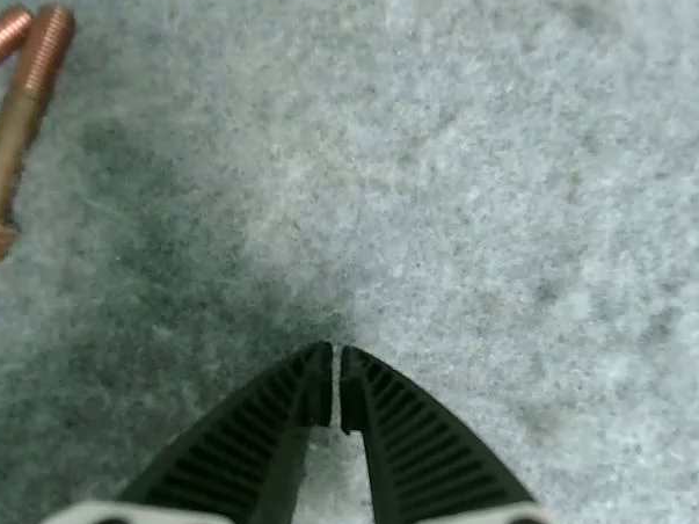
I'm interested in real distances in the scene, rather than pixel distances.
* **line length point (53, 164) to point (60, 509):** 89 millimetres
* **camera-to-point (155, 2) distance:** 151 millimetres
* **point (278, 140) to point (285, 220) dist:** 22 millimetres
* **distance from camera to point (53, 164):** 145 millimetres
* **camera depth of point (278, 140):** 143 millimetres
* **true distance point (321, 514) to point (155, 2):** 146 millimetres
